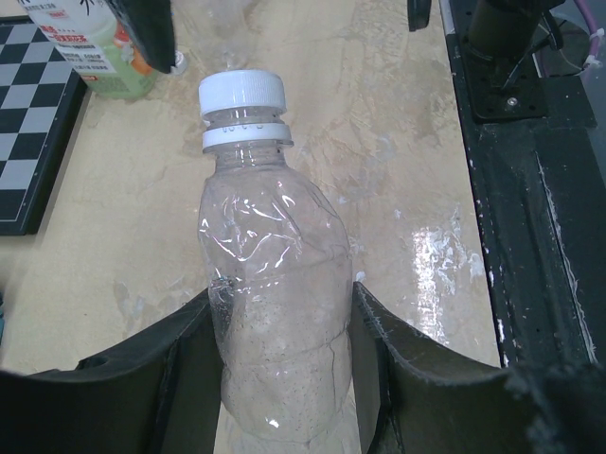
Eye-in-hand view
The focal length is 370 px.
Range to the point at (496, 75)? Tell me briefly.
Close to 15.0 in.
Along the viewing direction, how far away is the point at (112, 26)? Tell me briefly.
Approximately 14.2 in.
Check whether the distance from the camera to the point at (269, 131) exceeds 3 in.
Yes
In three-dimensional space, how far apart are the point at (370, 290) and the point at (112, 26)? Tell me briefly.
Somewhere around 14.1 in.
